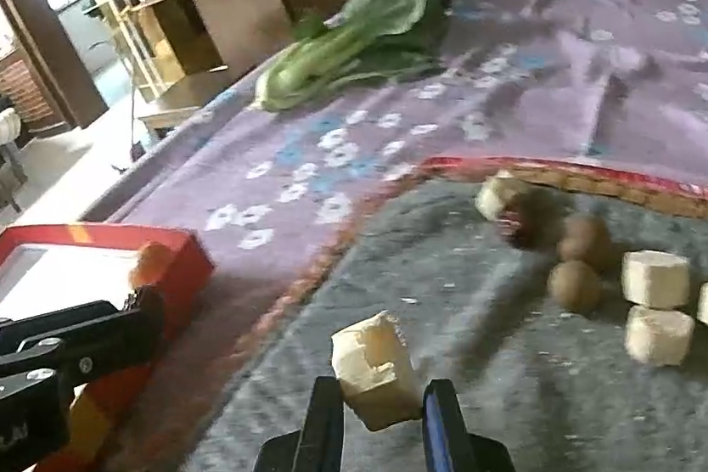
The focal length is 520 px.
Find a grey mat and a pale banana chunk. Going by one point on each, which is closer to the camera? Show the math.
Grey mat: at (622, 456), depth ≈ 16.2 cm
Pale banana chunk: at (374, 370), depth ≈ 11.7 cm
Depths: 11.7 < 16.2
Closer to the camera: pale banana chunk
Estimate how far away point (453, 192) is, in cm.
28.1
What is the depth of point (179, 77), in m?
2.081
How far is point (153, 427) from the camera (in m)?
0.233
